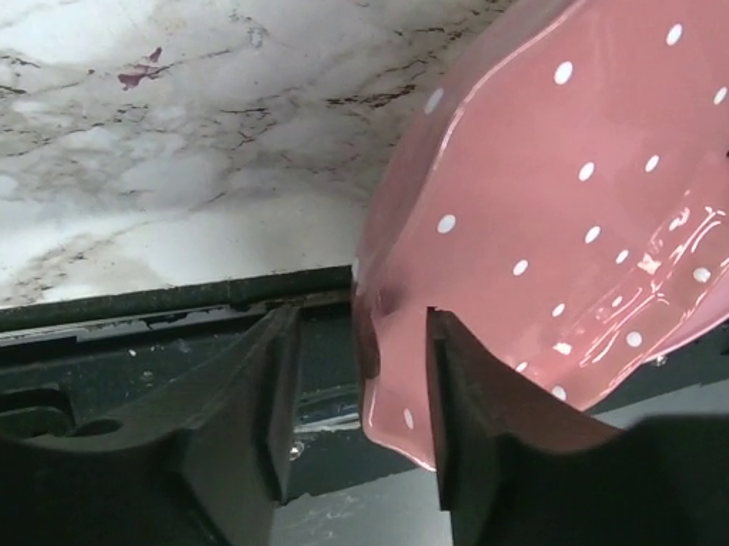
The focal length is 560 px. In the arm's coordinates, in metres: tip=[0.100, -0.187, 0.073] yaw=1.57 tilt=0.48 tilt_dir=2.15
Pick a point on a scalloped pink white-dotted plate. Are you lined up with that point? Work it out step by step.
Scalloped pink white-dotted plate: pixel (562, 201)
Spot straight below the gripper: (363, 321)
Gap right in the image ≈ 0.084 m
Gap up in the image ≈ 0.004 m
Image right, in the arm's axes = (cos(yaw), sin(yaw)) = (cos(1.57), sin(1.57)) = (0.001, 1.000)
Image up, in the arm's axes = (-sin(yaw), cos(yaw)) = (-1.000, 0.001)
Move = gap right × image right + gap up × image up = 0.084 × (0.001, 1.000) + 0.004 × (-1.000, 0.001) = (-0.004, 0.084) m
Goal = tip + move = (0.100, -0.187) + (-0.004, 0.084) = (0.096, -0.103) m
Length of the move = √((-0.004)² + 0.084²) = 0.084 m
Lined up (within 0.02 m)? 0.084 ≥ 0.02, so no
